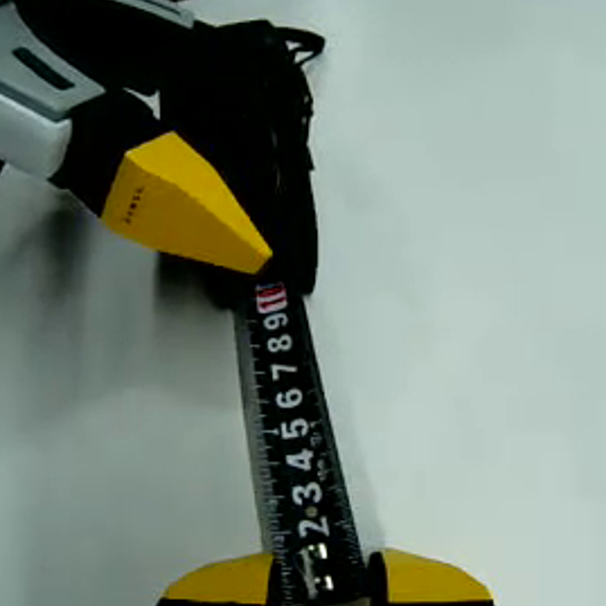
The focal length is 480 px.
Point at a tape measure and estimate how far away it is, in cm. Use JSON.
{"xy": [309, 530], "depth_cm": 10.9}
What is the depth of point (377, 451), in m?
0.140
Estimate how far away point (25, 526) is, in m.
0.133
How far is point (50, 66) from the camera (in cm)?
11.2
